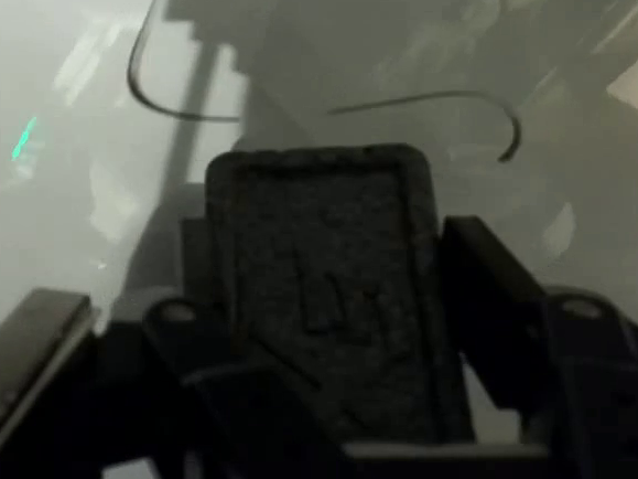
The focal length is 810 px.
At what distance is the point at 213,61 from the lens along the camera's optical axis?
0.23 m

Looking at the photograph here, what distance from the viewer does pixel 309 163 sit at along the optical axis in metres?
0.16

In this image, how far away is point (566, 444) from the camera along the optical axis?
0.10 metres

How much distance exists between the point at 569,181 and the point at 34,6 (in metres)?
0.17

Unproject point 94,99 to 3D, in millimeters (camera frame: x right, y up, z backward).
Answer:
(-62, 39, -216)

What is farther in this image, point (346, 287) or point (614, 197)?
point (614, 197)

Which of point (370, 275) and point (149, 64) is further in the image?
point (149, 64)

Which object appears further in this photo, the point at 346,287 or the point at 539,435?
the point at 346,287

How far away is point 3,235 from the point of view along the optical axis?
18.8cm

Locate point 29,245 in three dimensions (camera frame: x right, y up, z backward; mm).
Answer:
(-70, -2, -189)

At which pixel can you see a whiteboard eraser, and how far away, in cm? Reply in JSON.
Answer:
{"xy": [326, 353], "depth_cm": 15.0}

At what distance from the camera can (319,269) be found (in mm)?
157

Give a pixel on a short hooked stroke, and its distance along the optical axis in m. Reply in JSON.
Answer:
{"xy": [425, 98], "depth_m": 0.253}

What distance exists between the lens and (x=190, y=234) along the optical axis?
153mm

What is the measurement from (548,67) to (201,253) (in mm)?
170

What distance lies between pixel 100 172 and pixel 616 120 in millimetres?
164

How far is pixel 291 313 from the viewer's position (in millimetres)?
152

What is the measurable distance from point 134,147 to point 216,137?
2.3 cm

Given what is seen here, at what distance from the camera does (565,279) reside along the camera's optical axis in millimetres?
233
